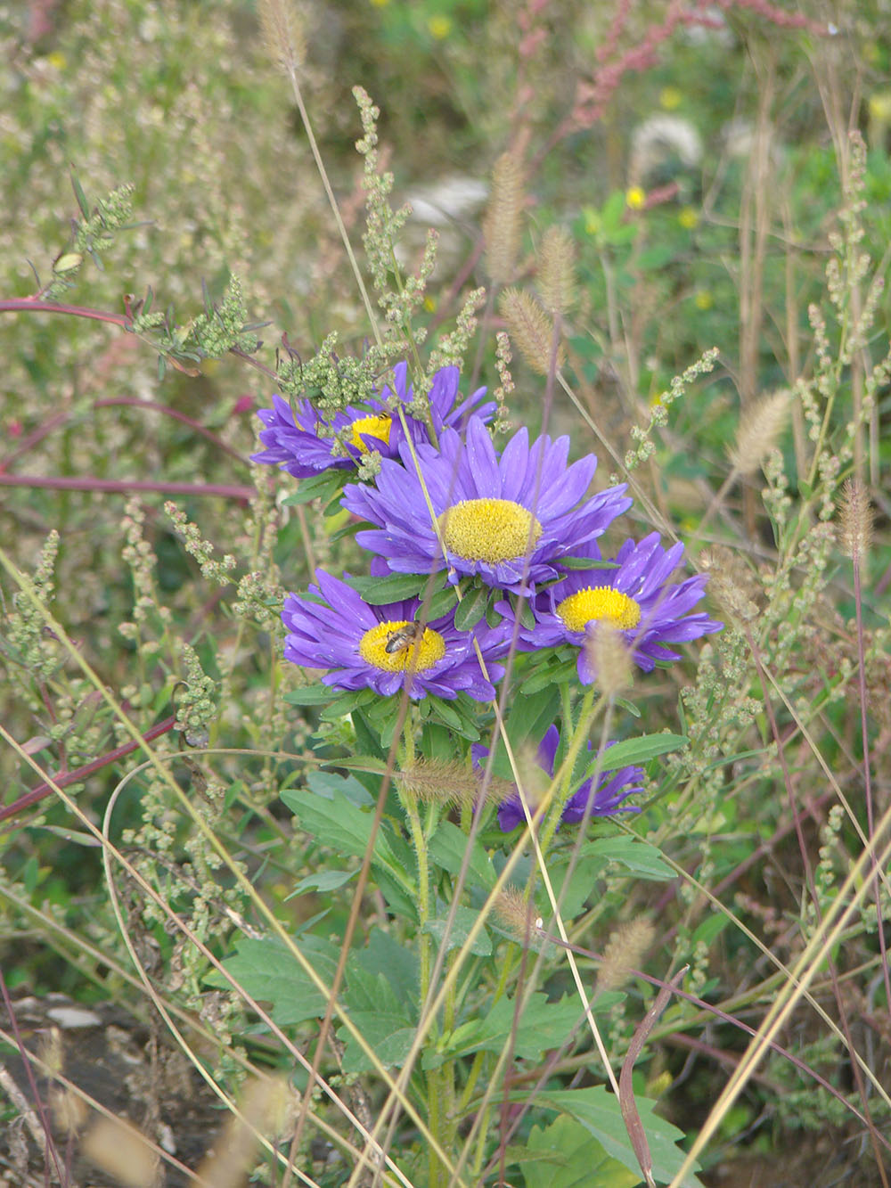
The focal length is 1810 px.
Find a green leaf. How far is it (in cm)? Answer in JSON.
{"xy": [282, 976], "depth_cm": 49.9}
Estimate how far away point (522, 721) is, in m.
0.49
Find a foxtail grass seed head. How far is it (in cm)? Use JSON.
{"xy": [504, 220], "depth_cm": 50.4}
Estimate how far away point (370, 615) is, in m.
0.48
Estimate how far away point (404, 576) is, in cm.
47.1
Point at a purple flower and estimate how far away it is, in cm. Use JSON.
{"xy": [485, 507], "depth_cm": 47.1}
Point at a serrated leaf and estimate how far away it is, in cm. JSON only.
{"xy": [341, 827], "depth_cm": 49.4}
